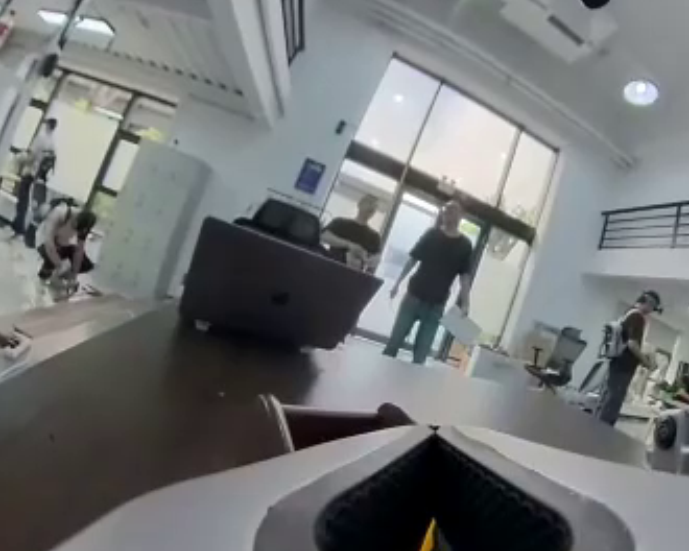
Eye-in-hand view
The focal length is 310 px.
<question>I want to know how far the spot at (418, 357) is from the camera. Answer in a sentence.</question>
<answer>The camera is 8.2 feet from the spot at (418, 357).</answer>
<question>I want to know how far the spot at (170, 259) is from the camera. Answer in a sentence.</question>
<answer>The camera is 12.6 feet from the spot at (170, 259).</answer>
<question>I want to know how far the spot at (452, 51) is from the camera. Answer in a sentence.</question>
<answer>The camera is 13.3 feet from the spot at (452, 51).</answer>
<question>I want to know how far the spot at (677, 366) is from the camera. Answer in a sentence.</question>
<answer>The camera is 15.5 feet from the spot at (677, 366).</answer>
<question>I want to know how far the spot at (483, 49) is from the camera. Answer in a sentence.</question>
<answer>The camera is 13.1 feet from the spot at (483, 49).</answer>
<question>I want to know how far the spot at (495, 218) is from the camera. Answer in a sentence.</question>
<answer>The camera is 15.3 feet from the spot at (495, 218).</answer>
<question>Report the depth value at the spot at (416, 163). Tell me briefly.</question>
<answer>Somewhere near 14.9 feet.</answer>
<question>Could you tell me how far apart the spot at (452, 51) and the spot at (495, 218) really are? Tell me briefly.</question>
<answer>About 9.1 feet.</answer>
